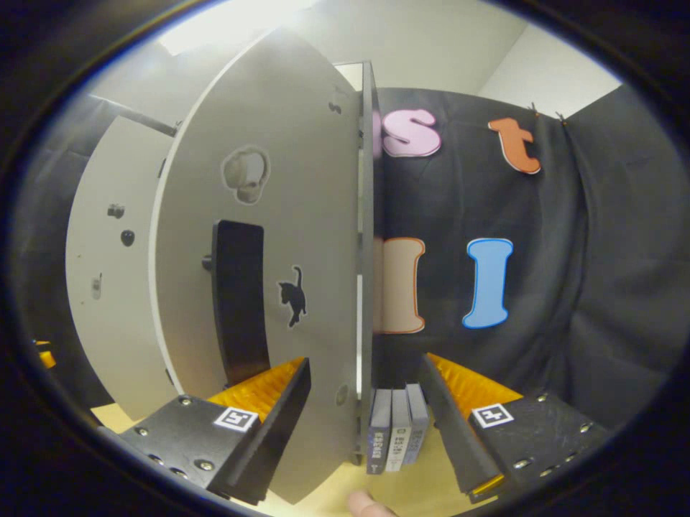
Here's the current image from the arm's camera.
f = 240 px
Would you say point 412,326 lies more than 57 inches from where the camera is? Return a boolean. False
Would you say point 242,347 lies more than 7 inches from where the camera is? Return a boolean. False
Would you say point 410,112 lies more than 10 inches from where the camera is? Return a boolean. True
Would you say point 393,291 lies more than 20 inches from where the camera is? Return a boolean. True
